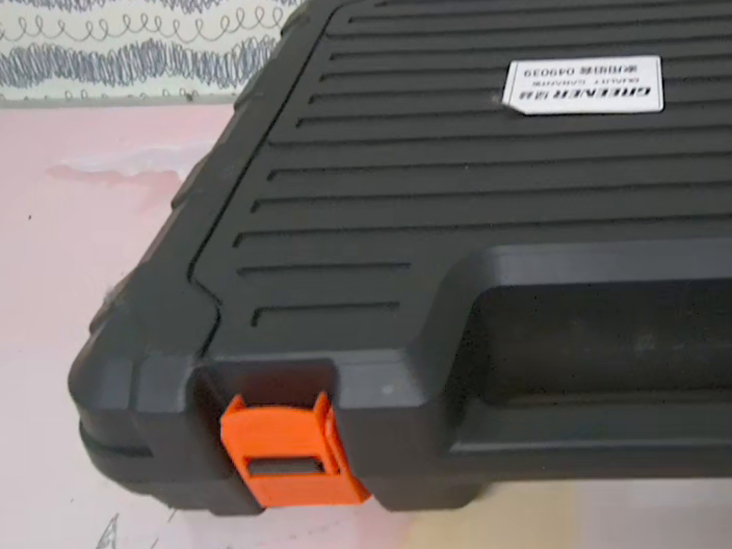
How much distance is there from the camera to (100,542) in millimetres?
309

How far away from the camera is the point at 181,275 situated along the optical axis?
27.2 centimetres

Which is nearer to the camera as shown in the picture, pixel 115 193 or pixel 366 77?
pixel 366 77

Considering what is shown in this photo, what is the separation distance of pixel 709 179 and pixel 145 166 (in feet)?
1.159

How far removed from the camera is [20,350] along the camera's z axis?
39.7cm

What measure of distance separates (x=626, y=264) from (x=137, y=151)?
35.7cm

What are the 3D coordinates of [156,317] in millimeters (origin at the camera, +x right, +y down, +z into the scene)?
(-62, 12, 260)

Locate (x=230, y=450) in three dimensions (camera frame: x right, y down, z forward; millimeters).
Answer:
(-38, 50, 247)

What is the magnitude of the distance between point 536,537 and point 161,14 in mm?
416

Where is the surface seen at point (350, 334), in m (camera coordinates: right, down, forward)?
(-0.002, 0.017, 0.231)

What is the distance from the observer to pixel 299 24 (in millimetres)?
388

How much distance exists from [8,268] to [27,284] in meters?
0.021

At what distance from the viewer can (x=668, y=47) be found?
295mm

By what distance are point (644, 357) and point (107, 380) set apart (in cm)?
17.6

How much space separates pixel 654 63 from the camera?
0.942 feet

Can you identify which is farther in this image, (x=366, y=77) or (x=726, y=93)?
(x=366, y=77)

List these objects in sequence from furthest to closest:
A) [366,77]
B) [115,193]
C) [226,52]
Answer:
[226,52] > [115,193] > [366,77]

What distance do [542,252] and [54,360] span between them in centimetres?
25.0

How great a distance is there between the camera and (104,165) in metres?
0.493

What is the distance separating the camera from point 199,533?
0.298m

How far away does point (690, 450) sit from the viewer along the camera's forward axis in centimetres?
20.2

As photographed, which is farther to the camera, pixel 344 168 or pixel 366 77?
pixel 366 77

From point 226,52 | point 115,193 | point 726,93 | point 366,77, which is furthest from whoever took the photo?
point 226,52
